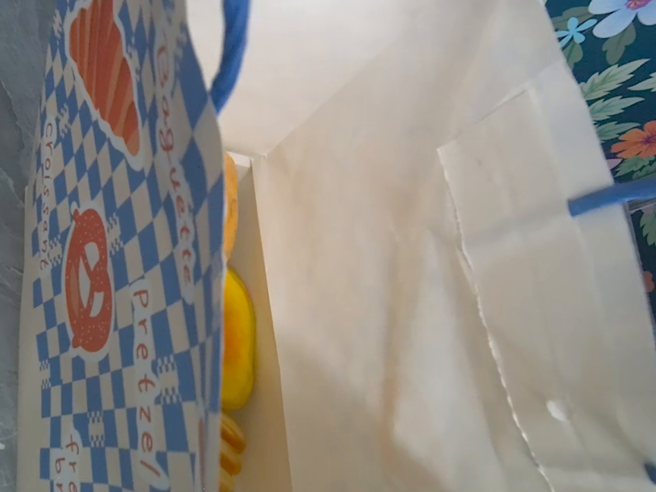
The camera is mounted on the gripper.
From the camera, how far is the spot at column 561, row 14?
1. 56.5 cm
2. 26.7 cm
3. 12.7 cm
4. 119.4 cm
1

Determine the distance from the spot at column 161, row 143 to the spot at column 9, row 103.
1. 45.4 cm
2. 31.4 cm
2

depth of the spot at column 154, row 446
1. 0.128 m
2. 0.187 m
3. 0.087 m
3

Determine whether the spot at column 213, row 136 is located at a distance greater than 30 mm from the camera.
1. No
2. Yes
2

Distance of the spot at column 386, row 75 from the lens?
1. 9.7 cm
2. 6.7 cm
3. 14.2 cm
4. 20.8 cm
4

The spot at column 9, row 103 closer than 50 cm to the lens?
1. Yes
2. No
1

